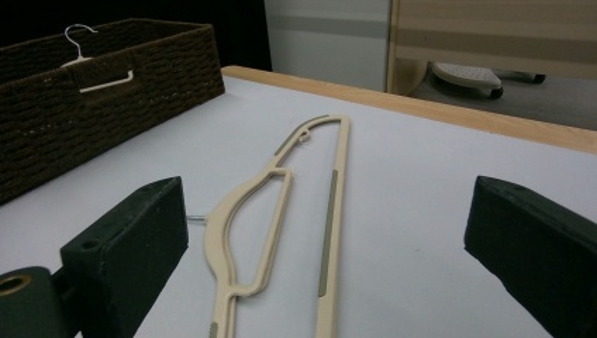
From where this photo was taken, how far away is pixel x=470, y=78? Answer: About 165.7 cm from the camera.
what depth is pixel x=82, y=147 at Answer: Maybe 41.0 cm.
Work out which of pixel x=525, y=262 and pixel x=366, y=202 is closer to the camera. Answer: Looks like pixel x=525, y=262.
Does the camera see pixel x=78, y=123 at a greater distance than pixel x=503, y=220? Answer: yes
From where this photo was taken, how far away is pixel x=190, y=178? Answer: Roughly 37.0 cm.
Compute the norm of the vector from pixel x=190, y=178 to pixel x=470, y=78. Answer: That's roughly 174.9 cm.
